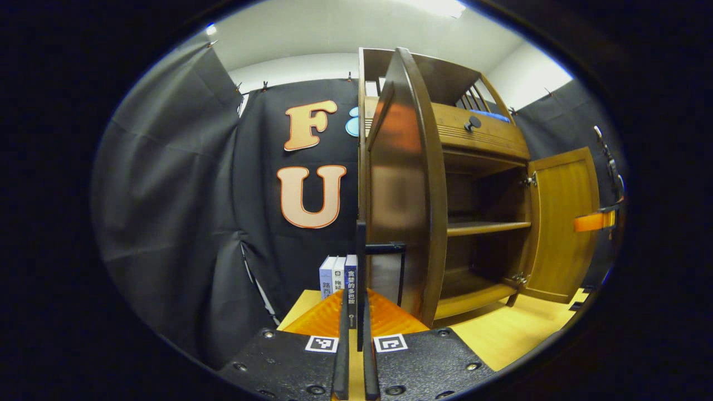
Input: Pick the farther one: pixel <336, 152> or pixel <338, 317>.
Output: pixel <336, 152>
Input: Which is at a greater distance from the camera, pixel <457, 97> or the shoe cabinet @ <479, 156>?
Output: pixel <457, 97>
Input: What is the depth value of pixel <274, 294>?
Output: 79.0 centimetres
Input: In three-dimensional space, how far apart are pixel <472, 296> and the shoe cabinet @ <479, 156>?
Output: 51.6 centimetres
